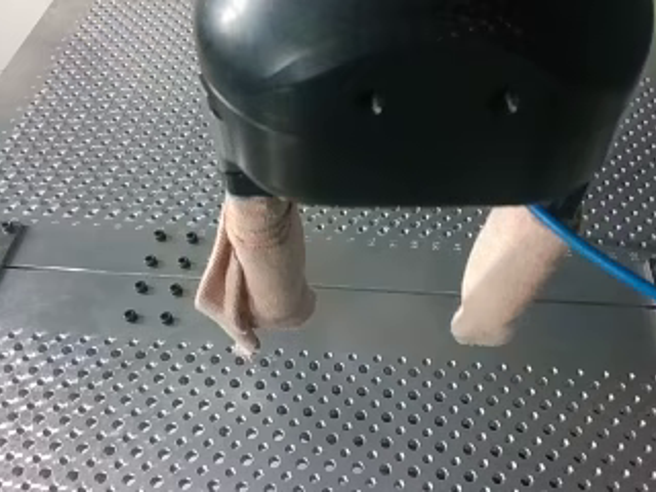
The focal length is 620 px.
how far the spot at (x=349, y=308) from the spot at (x=351, y=452)
(Unit: meters) Digits only.

0.126

Determine whether the spot at (x=91, y=236) is located at a distance greater than 1.3 metres from the camera.

No.

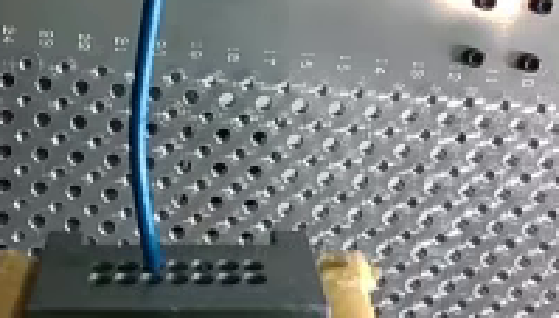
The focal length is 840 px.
how far the spot at (x=405, y=189) from the spot at (x=481, y=18)
(Unit: meters) Digits only.

0.100

Determine whether the spot at (x=537, y=206) is located at a distance greater than 0.6 metres from the camera.

No.

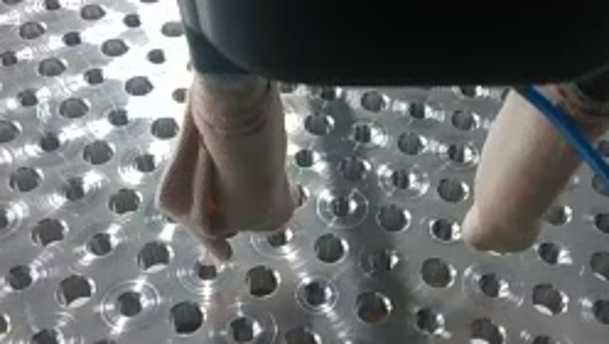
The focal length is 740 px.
how far the spot at (x=362, y=239) from the spot at (x=25, y=168)
(Unit: meters) Digits only.

0.094

Determine whether the spot at (x=25, y=168) is located at a distance greater than 0.1 metres from the camera.

Yes.

